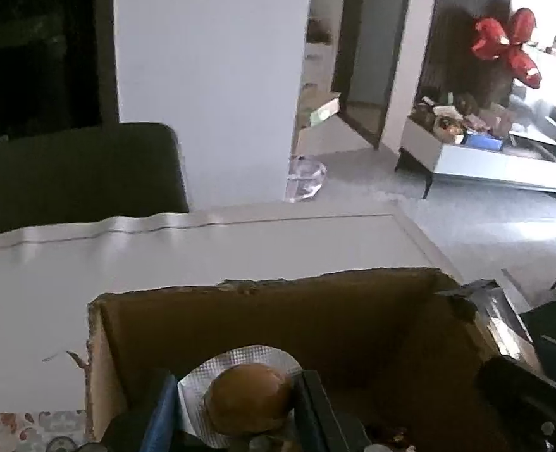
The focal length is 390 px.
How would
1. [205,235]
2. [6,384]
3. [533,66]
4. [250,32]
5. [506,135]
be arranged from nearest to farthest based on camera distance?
[6,384]
[205,235]
[250,32]
[533,66]
[506,135]

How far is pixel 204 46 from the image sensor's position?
3.594 feet

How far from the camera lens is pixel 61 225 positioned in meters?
0.478

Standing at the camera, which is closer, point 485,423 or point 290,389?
point 290,389

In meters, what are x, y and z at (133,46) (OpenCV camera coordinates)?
(-0.410, -0.551, 1.019)

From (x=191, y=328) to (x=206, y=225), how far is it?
312 mm

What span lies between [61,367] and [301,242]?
329 mm

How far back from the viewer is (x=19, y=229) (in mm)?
458

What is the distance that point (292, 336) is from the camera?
24.9 cm

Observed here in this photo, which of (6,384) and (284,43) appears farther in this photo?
(284,43)

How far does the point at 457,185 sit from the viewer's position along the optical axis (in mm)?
2520

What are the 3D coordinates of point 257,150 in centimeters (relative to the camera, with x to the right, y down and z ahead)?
(-6.8, -26.7, 136.5)

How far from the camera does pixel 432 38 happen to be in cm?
205.4

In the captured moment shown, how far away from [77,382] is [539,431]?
347 mm

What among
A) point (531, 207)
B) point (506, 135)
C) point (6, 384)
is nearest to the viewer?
point (6, 384)

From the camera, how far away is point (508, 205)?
246.7 centimetres

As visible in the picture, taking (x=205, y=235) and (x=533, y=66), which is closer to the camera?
(x=205, y=235)

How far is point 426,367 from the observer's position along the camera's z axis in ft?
0.874

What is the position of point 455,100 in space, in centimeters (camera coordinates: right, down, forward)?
(115.7, -84.1, 225.7)

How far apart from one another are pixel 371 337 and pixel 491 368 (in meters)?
0.162

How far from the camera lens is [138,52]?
40.85 inches

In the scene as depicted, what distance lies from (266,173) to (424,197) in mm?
1267

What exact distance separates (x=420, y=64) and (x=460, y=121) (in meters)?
0.429
